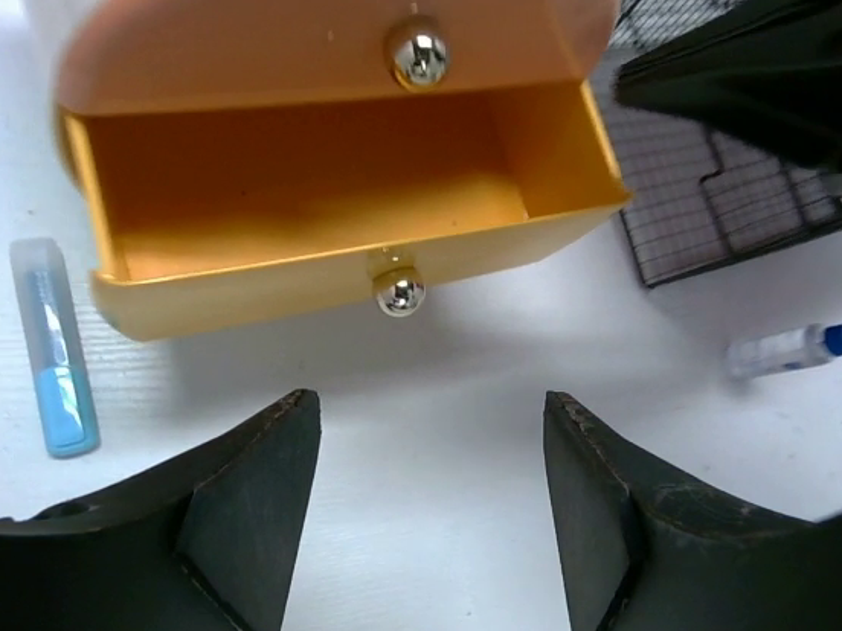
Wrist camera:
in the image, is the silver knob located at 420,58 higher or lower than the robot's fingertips The silver knob located at 420,58 is higher in the image.
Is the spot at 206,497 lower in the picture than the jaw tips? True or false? True.
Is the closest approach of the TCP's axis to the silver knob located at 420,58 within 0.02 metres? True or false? false
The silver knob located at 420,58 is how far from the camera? The silver knob located at 420,58 sits 0.199 metres from the camera.
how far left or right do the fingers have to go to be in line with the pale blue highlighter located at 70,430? To be in line with the pale blue highlighter located at 70,430, the fingertips should slide 0.193 metres to the left.
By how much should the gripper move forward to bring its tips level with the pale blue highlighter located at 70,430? The fingertips would come level with the pale blue highlighter located at 70,430 after a forward move of 0.075 metres.
